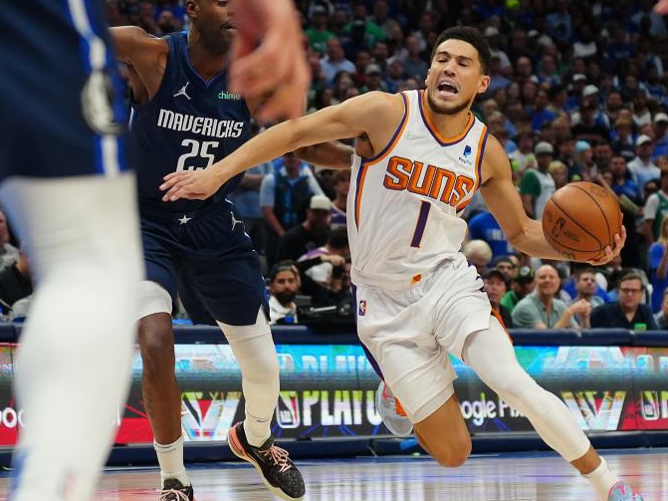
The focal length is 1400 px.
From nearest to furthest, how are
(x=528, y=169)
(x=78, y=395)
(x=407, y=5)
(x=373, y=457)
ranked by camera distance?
(x=78, y=395)
(x=373, y=457)
(x=528, y=169)
(x=407, y=5)

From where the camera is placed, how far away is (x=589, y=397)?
12.6 metres

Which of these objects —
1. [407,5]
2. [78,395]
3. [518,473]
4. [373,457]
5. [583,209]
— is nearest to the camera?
[78,395]

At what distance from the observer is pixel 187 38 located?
238 inches

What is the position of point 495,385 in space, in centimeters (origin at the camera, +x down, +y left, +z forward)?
(58, -69, 594)

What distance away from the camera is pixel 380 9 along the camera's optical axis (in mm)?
19756

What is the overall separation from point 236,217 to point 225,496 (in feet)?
6.72

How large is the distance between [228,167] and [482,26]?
54.1 feet

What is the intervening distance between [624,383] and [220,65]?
7.77 meters

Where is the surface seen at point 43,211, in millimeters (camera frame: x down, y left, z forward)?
(-54, 404, 1936)

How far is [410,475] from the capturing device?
914 cm

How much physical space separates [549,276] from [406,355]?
6396 mm

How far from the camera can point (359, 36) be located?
1904 centimetres

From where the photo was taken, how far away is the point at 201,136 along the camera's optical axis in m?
5.97

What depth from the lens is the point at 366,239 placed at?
6473mm

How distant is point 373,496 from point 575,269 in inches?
323

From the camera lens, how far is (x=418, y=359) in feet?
21.0

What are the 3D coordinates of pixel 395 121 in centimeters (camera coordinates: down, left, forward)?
(-60, -29, 648)

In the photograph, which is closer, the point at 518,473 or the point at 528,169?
the point at 518,473

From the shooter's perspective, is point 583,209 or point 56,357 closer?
point 56,357

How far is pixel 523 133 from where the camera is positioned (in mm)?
16182

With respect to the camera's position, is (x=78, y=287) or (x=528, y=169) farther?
(x=528, y=169)

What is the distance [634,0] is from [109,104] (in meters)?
23.6
